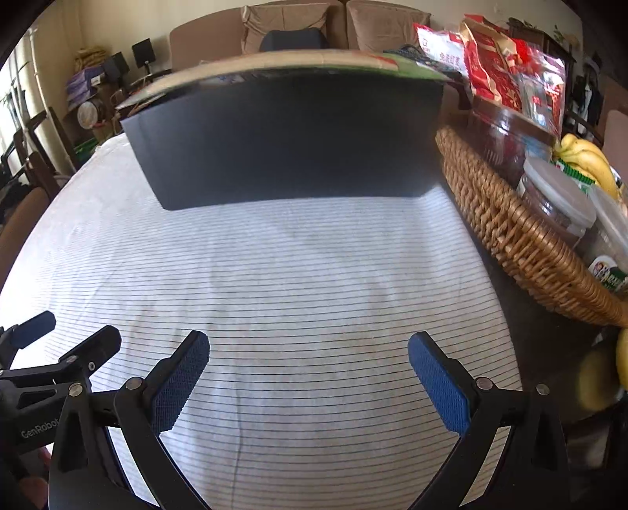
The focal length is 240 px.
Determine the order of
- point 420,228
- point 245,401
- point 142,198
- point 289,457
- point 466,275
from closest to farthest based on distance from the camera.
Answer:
point 289,457 → point 245,401 → point 466,275 → point 420,228 → point 142,198

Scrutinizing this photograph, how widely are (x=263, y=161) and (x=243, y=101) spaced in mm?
60

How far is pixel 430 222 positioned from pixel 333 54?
165 millimetres

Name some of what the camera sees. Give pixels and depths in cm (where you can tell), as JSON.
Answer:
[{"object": "woven wicker basket", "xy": [522, 239]}, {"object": "large flat green-and-tan food packet", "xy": [298, 63], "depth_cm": 13.3}]

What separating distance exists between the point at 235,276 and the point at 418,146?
190mm

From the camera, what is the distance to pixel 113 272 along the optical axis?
0.188m

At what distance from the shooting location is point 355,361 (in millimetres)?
132

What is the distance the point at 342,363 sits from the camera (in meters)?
0.132

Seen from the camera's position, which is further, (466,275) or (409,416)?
(466,275)

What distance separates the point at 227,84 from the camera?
0.464ft

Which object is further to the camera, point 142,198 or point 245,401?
point 142,198

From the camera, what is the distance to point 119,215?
25.0 cm

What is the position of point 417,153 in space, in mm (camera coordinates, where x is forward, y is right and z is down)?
(187, 99, -96)

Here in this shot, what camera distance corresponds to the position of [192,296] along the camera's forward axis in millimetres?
167

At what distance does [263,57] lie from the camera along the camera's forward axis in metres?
0.137

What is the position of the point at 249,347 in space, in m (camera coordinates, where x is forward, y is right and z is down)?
(0.142, -0.037, 0.056)

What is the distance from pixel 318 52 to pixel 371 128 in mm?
79

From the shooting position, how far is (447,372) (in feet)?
0.233
